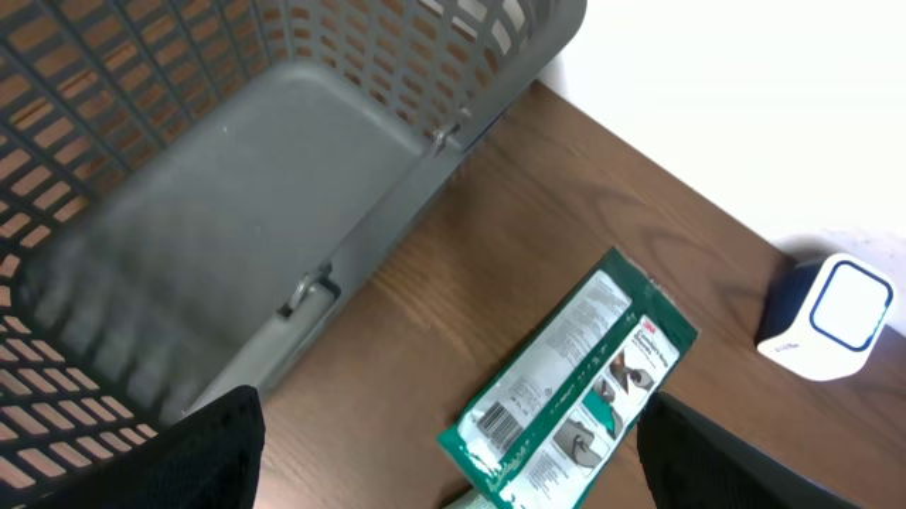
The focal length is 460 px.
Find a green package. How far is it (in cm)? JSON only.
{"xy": [575, 375], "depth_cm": 46.0}
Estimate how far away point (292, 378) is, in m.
0.433
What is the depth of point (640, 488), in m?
0.460
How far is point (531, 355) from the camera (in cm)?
45.9
